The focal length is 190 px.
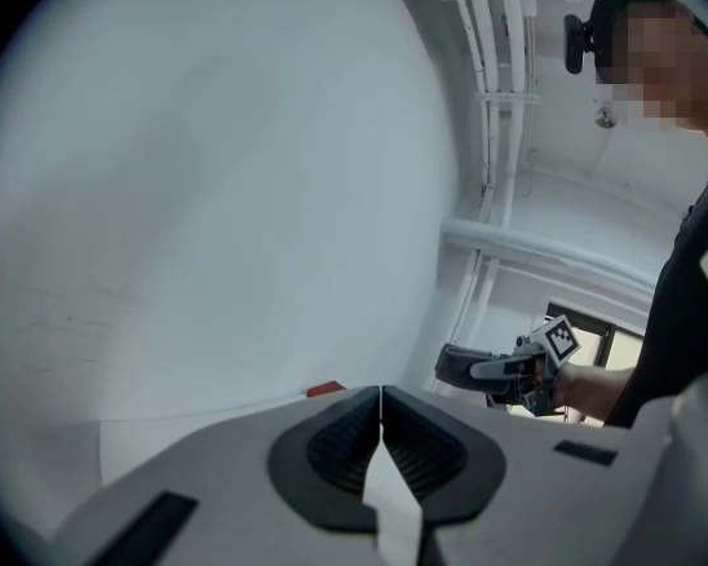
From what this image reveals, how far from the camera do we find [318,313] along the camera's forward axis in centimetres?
68.1

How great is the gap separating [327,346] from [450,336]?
1.255m

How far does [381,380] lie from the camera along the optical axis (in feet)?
4.447

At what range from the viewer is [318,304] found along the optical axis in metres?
0.670

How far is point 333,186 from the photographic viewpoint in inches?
22.94

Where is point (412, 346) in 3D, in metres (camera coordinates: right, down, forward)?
(0.562, 0.621, 1.760)

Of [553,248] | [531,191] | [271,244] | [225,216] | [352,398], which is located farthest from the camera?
[531,191]

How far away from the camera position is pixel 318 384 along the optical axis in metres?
0.769

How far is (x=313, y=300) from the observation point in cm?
64.6

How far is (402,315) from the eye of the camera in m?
1.328

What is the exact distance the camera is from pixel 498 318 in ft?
4.965

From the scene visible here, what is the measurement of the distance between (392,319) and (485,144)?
158.2 centimetres

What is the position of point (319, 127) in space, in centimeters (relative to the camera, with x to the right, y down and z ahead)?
(-10.6, -43.7, 47.1)

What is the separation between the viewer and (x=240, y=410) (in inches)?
19.13

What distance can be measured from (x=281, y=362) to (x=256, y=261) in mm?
337

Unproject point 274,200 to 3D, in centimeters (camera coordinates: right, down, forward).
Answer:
(-19.8, -20.2, 45.3)

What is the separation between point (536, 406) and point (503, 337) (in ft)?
5.556

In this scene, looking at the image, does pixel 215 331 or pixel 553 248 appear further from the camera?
pixel 553 248

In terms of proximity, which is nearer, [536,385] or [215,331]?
[536,385]

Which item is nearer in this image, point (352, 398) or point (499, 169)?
point (352, 398)

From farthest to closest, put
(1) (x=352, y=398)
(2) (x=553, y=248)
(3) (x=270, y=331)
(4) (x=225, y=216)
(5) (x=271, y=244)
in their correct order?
(2) (x=553, y=248), (3) (x=270, y=331), (5) (x=271, y=244), (4) (x=225, y=216), (1) (x=352, y=398)

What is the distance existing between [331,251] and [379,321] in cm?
55.9

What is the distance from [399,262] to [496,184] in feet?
4.885
